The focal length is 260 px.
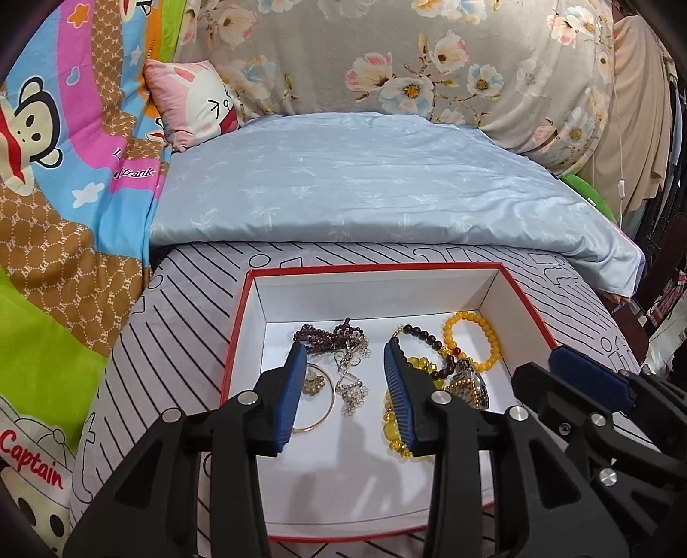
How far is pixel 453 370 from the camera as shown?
0.641 ft

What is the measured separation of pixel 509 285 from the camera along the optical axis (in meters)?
0.209

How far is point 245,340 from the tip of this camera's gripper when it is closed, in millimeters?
81

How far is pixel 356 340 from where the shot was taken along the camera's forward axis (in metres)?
0.225

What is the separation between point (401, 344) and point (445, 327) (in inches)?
1.95

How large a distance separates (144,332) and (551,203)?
0.807m

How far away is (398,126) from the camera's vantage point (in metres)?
0.833

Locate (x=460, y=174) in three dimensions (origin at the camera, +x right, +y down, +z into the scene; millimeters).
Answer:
(261, -233, 516)

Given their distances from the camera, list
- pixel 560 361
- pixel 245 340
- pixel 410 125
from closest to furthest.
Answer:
1. pixel 560 361
2. pixel 245 340
3. pixel 410 125

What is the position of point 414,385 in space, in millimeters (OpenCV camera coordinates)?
(25, 38, 85)

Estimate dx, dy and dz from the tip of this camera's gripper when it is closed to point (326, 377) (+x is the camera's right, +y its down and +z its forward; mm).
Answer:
(-13, 45, 72)

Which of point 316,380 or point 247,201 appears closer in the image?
point 316,380

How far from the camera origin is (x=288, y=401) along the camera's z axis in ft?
0.262

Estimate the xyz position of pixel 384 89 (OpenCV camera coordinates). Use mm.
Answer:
(159, -738, 829)

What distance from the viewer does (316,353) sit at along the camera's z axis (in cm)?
21.9

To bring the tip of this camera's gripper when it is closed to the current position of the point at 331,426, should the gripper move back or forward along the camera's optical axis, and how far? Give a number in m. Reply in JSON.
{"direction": "forward", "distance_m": 0.040}

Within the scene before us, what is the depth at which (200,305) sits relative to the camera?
250 mm

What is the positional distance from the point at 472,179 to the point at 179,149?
0.789 metres

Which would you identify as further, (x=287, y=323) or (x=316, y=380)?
(x=287, y=323)

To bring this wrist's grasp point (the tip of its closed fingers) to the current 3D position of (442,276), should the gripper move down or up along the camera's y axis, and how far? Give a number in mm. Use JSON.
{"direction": "up", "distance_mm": 37}

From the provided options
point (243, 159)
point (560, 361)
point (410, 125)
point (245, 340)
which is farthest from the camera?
point (410, 125)

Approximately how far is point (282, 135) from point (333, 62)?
1.337 ft

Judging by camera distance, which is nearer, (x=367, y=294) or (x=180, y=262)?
(x=367, y=294)

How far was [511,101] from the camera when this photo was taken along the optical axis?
761 millimetres

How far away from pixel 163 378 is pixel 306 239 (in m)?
0.232

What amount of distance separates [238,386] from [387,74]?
42.50 inches

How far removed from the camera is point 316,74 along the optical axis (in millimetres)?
772
